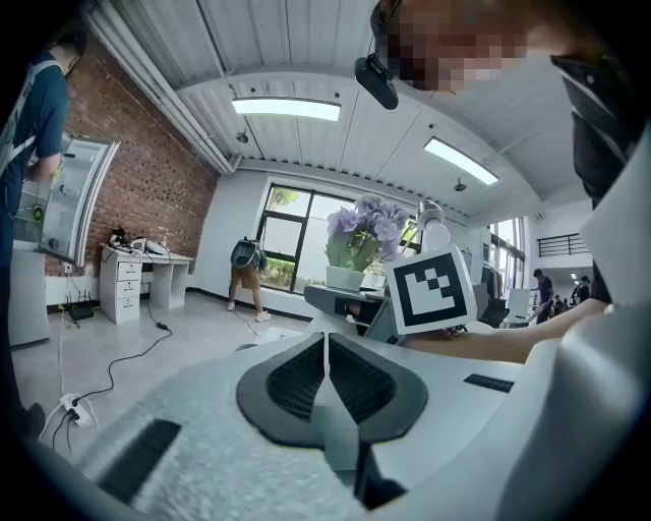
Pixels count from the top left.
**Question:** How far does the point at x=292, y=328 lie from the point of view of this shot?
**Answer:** 2.24 m

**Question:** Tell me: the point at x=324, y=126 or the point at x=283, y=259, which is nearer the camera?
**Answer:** the point at x=324, y=126

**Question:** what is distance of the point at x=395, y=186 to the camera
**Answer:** 2.79 m

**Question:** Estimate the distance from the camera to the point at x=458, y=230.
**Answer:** 3.04 m

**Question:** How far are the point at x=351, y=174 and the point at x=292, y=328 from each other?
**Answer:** 2.97 m

